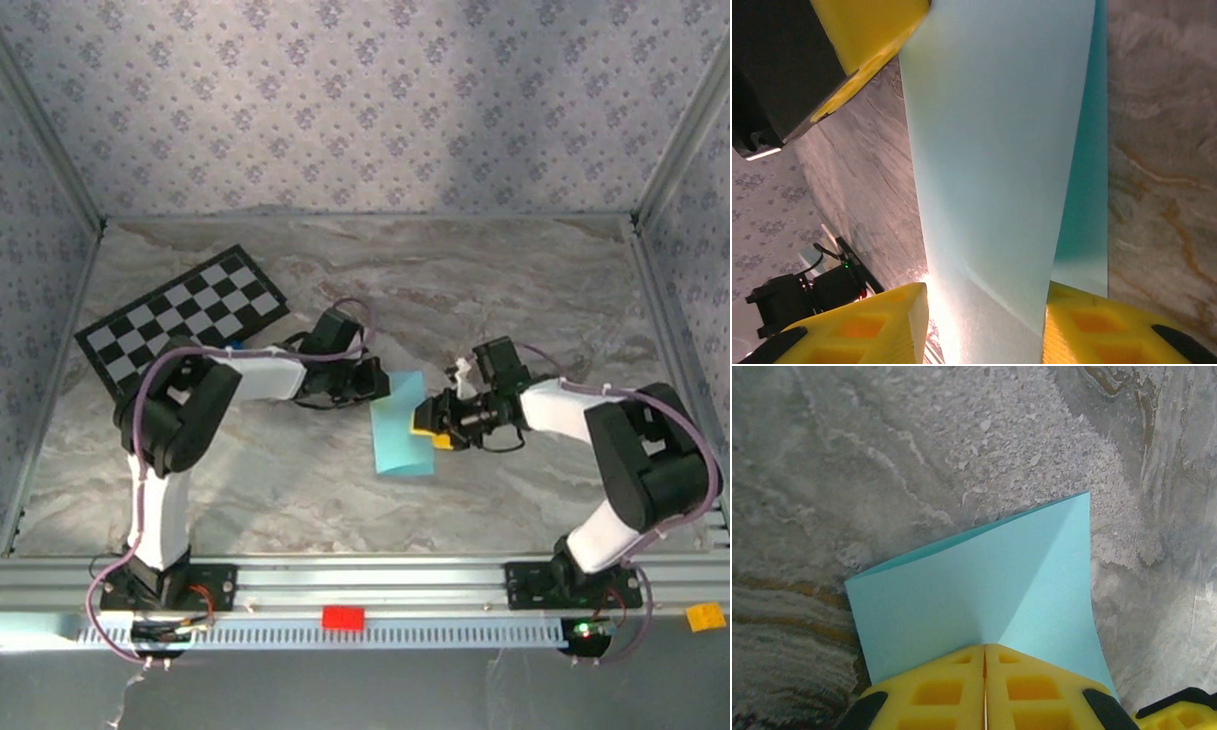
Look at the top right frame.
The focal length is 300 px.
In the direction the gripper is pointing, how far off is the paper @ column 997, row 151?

~0.027 meters

